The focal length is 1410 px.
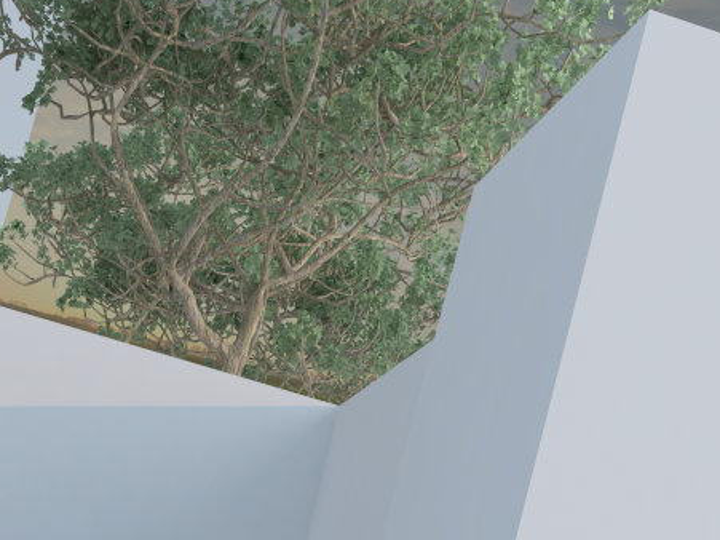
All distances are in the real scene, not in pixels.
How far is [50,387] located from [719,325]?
420cm

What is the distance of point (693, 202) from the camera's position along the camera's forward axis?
2.32 meters

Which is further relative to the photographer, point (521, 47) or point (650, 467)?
point (521, 47)

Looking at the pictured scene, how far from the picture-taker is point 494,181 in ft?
10.2

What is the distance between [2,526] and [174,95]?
3.27 meters

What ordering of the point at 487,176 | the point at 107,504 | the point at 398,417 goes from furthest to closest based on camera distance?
1. the point at 107,504
2. the point at 398,417
3. the point at 487,176

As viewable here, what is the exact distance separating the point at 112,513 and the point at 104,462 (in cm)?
22

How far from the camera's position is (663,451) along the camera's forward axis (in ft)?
7.27

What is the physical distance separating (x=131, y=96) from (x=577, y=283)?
6.52 m

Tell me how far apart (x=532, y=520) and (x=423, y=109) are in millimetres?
5984

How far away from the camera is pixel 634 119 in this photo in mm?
2329

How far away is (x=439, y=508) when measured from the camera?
8.70ft

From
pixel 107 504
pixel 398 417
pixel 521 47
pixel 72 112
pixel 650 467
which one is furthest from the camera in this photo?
pixel 72 112

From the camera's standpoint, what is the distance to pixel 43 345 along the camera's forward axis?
6.04m

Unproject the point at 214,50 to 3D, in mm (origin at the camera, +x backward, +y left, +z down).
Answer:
(-8590, 864, -1273)

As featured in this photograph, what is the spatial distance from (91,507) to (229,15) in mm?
3333

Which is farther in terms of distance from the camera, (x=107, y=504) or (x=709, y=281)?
(x=107, y=504)

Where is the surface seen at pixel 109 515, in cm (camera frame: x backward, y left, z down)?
(-593, 107, 104)

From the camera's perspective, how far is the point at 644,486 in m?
2.20

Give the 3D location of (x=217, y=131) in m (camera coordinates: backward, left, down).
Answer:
(-9.55, 0.94, -0.90)

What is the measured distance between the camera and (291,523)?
609cm

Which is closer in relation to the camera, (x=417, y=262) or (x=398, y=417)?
(x=398, y=417)

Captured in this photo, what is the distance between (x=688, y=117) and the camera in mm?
2348
